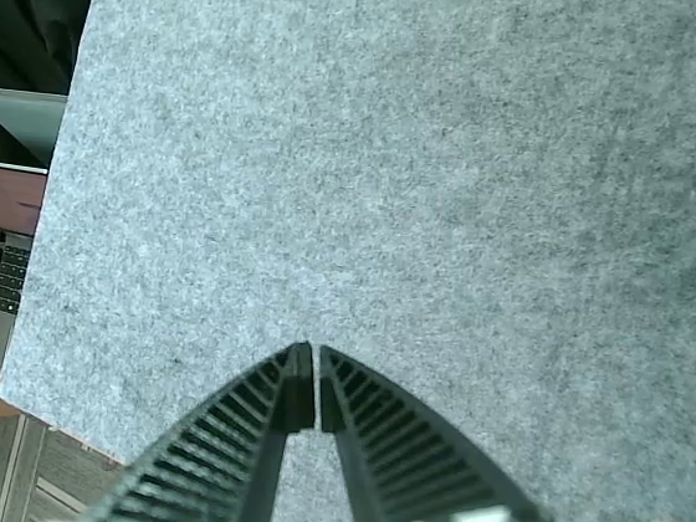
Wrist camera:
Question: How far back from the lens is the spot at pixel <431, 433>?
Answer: 96 millimeters

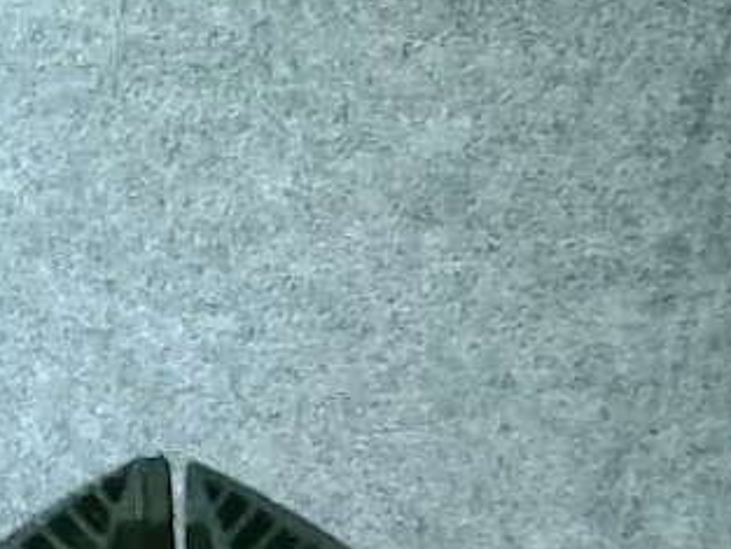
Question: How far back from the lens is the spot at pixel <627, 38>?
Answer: 282 millimeters

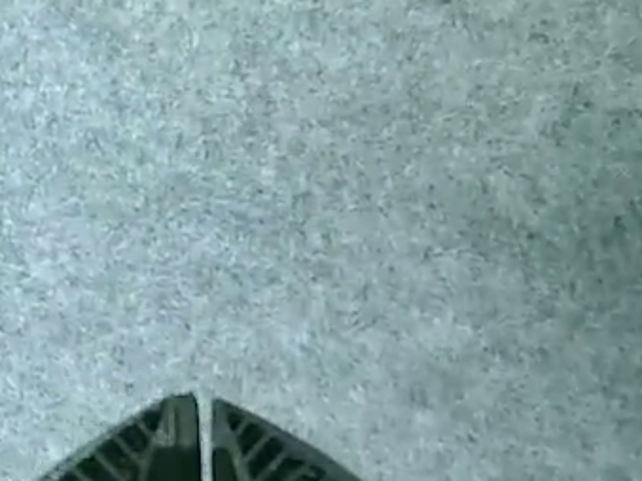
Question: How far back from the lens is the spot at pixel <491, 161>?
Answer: 284 millimeters

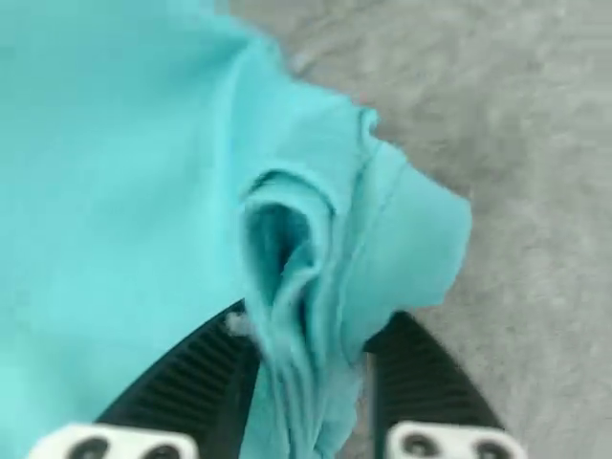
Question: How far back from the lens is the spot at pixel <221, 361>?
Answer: 100 millimeters

